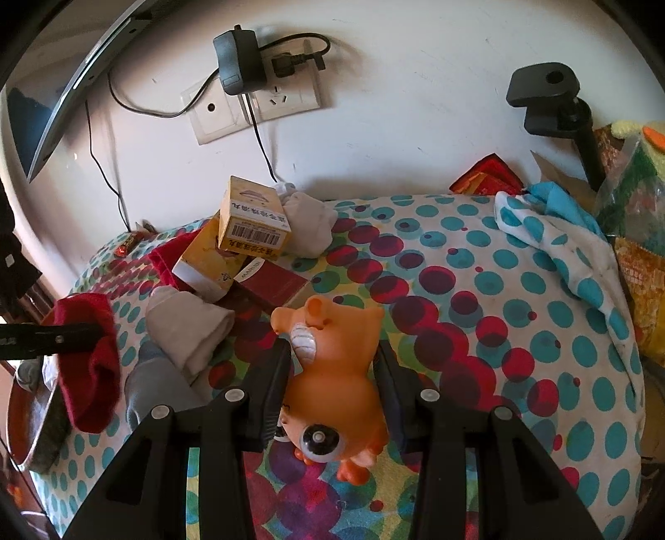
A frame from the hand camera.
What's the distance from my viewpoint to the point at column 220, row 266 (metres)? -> 0.202 m
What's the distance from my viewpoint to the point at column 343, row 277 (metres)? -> 0.205 m
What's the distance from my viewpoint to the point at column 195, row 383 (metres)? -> 0.158 m
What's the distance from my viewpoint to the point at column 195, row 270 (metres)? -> 0.185 m
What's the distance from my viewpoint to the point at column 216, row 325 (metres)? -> 0.169 m
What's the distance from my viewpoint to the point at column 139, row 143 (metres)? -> 0.273 m
